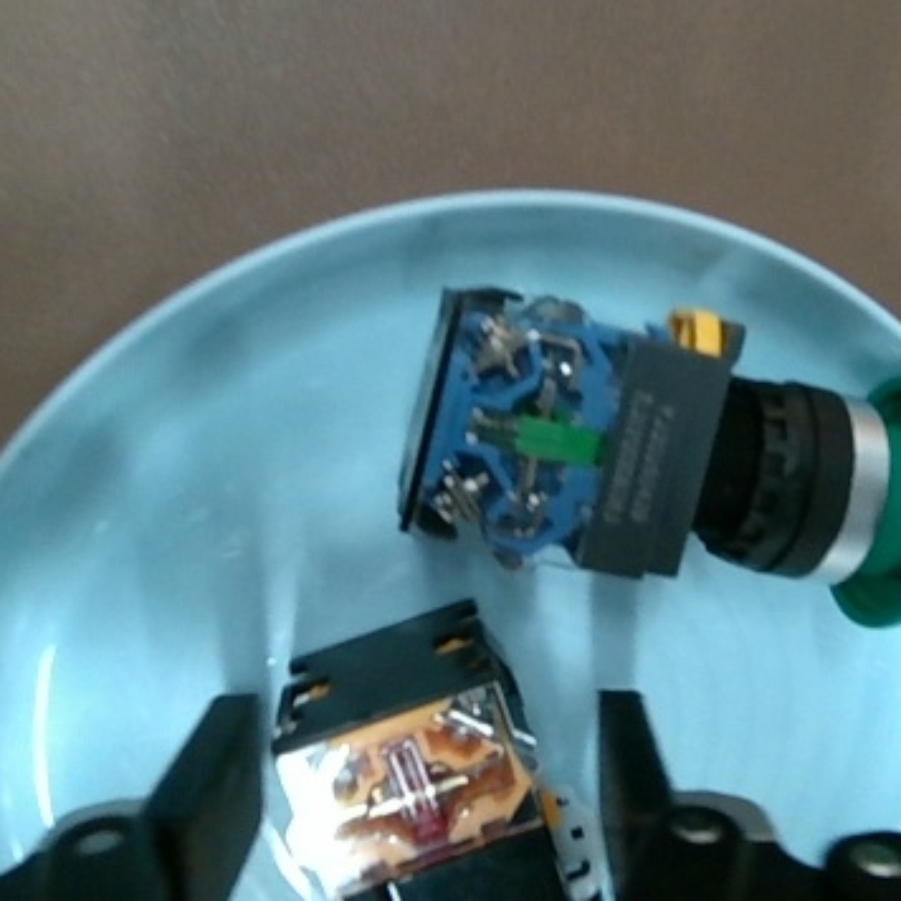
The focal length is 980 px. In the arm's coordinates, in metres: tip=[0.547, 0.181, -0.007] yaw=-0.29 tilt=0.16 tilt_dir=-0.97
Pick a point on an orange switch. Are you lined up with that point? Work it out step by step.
Orange switch: pixel (428, 795)
Spot straight below the gripper: (429, 741)
Offset right in the image ≈ -0.002 m
Offset up in the image ≈ 0.010 m (as if seen from straight overhead; perspective puts the point's pixel below the landing spot)
Image right, in the arm's axes = (cos(yaw), sin(yaw)) = (cos(-0.29), sin(-0.29)) = (0.958, -0.286)
Image up, in the arm's axes = (-sin(yaw), cos(yaw)) = (0.286, 0.958)
Move = offset right × image right + offset up × image up = -0.002 × (0.958, -0.286) + 0.010 × (0.286, 0.958) = (0.001, 0.010) m
Target = tip + move = (0.547, 0.181) + (0.001, 0.010) = (0.548, 0.191) m
Length of the move = √(0.001² + 0.010²) = 0.010 m
Lined up (within 0.02 m)? 0.010 < 0.02, so yes
